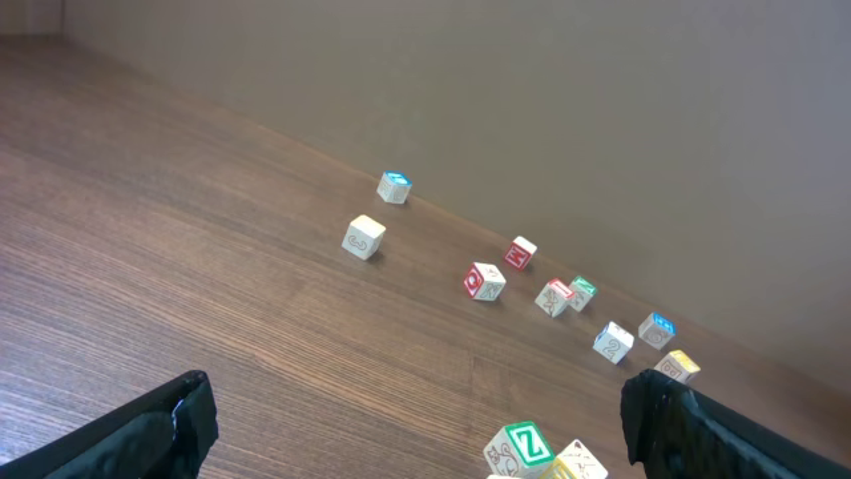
What's the left-right and up-down distance between where the gripper is pointing and the green-and-white cube at (519, 451)? Answer: Right: 6.2 cm, down: 17.6 cm.
Tell me how much farther the gripper must advance to line up with the green-and-white cube at (519, 451). Answer: 12.2 cm.
you're the gripper. is the cream cube at (364, 233) less than 40 cm from your fingertips? True or false? Answer: True.
